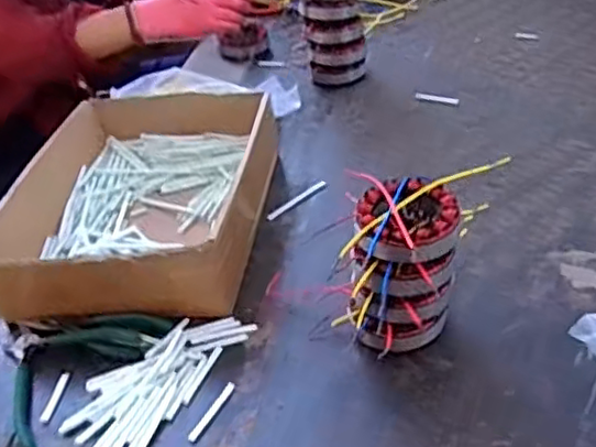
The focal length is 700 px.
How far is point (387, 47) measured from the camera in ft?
3.741

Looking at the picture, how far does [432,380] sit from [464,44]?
0.702 m

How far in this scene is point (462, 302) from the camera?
0.647 meters

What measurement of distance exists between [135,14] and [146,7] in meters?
0.019

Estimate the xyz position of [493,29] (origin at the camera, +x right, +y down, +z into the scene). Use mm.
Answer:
(329, -326, 1145)

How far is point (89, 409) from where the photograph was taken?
616 millimetres

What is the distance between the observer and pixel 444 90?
0.999 m

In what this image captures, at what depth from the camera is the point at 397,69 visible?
1.073 metres

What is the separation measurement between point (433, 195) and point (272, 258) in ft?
0.776

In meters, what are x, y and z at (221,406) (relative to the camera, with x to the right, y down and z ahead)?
(-0.062, 0.154, 0.596)

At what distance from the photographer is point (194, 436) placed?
57.6cm

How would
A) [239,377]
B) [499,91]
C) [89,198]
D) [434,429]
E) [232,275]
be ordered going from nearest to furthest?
[434,429] < [239,377] < [232,275] < [89,198] < [499,91]

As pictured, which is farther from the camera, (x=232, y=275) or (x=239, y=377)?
(x=232, y=275)

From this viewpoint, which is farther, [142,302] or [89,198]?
[89,198]

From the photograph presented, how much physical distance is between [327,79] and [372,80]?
71mm

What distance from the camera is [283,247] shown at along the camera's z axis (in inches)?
30.23

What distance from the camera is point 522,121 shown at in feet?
2.917

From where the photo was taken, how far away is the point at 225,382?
61.7 cm

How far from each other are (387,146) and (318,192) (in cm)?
12.5

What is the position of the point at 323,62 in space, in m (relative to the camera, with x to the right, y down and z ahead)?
(0.041, -0.238, 1.033)

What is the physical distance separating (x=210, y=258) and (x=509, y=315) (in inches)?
10.91

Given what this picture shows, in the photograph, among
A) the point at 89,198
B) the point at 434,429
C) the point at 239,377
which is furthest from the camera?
the point at 89,198

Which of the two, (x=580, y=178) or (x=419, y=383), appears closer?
(x=419, y=383)
